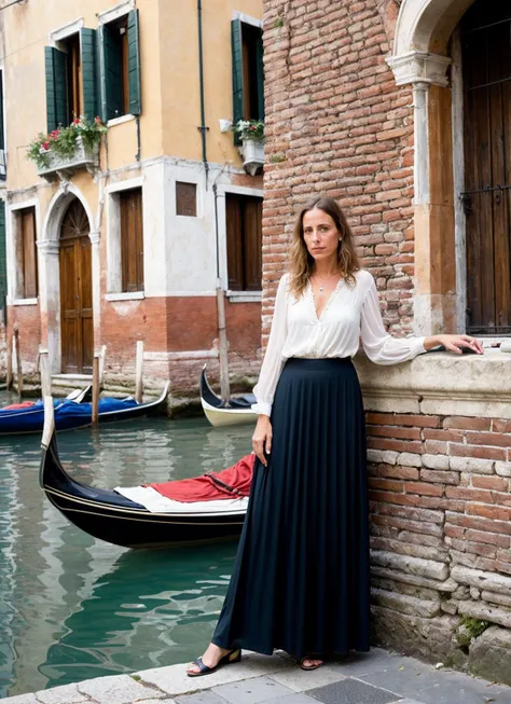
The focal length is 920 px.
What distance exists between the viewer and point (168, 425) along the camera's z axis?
1200cm

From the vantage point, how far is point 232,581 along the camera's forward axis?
9.53 feet

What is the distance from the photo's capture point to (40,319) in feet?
49.5

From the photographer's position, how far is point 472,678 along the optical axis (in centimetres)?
268

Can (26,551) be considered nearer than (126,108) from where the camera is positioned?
Yes

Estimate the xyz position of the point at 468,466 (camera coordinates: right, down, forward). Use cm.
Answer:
(64, 34, 278)

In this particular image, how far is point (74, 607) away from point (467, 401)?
2.75 metres

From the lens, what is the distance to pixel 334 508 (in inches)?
111

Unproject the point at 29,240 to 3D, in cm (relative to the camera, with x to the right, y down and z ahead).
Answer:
(-382, -188, 1560)

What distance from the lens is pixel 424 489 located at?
292 centimetres

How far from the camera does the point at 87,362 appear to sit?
47.5 ft

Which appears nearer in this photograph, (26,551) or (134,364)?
(26,551)

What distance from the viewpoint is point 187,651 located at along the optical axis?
398cm

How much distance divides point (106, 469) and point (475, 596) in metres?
6.53

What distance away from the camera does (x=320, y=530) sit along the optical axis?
283 cm

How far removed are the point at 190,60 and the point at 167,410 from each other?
4.84 meters

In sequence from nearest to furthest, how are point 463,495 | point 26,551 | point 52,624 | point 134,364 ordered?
point 463,495 < point 52,624 < point 26,551 < point 134,364

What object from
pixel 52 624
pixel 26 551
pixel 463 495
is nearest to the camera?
pixel 463 495

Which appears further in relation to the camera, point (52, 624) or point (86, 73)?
point (86, 73)

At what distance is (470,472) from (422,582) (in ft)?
1.33

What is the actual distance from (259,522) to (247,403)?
30.1 ft

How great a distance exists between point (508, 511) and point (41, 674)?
6.90 ft

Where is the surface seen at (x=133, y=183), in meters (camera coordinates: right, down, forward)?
(-1.71, -2.35, 12.88)
